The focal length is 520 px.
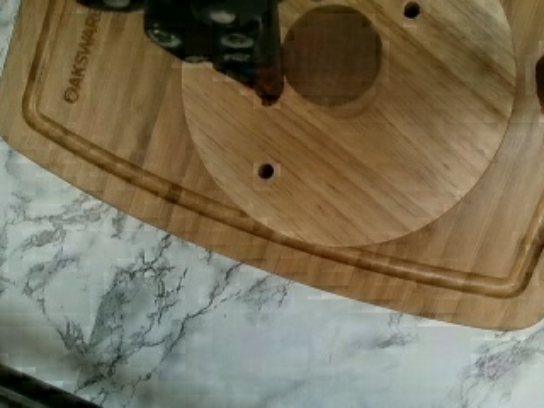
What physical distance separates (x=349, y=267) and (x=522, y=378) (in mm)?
107

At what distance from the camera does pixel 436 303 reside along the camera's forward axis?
24.7 centimetres

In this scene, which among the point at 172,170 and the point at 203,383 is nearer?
the point at 172,170

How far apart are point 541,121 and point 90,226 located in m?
0.24

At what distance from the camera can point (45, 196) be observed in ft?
0.99

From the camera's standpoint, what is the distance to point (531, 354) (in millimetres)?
259

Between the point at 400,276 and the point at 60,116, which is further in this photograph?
the point at 60,116

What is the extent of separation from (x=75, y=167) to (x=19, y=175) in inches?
1.98

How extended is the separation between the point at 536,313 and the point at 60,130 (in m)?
0.25

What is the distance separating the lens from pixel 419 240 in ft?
0.80

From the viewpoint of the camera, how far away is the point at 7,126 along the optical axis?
0.28 m

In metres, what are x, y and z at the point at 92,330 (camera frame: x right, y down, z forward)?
(-0.100, 0.071, 0.304)

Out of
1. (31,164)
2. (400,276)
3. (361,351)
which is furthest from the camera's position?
(31,164)

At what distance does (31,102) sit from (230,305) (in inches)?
5.76

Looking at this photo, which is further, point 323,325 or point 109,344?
point 109,344

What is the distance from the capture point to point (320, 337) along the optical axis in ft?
0.91

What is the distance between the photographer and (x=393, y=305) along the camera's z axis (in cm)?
25.1

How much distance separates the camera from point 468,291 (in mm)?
244

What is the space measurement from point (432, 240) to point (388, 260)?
23mm

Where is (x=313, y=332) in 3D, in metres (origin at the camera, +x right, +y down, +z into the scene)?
(0.022, 0.068, 0.278)

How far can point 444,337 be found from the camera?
0.27 metres

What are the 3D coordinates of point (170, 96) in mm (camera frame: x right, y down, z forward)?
(-50, -53, 262)

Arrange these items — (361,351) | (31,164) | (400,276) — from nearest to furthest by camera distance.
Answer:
1. (400,276)
2. (361,351)
3. (31,164)
